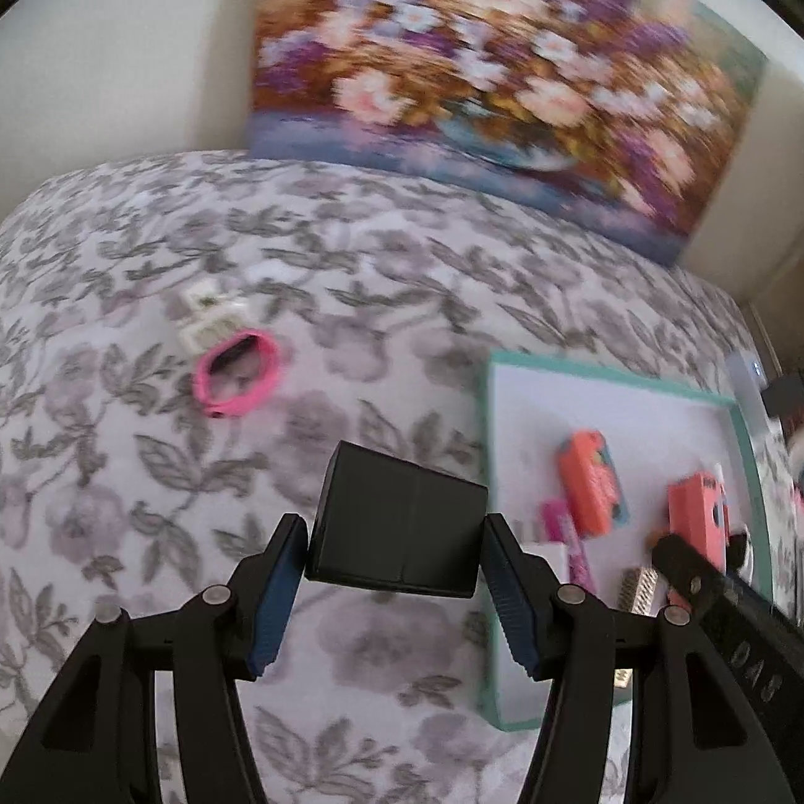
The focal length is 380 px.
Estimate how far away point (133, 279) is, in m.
0.275
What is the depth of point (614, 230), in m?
0.378
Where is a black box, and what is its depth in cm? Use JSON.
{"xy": [396, 526], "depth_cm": 10.4}
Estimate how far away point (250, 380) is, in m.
0.244
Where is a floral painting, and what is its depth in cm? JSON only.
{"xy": [615, 135], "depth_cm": 27.9}
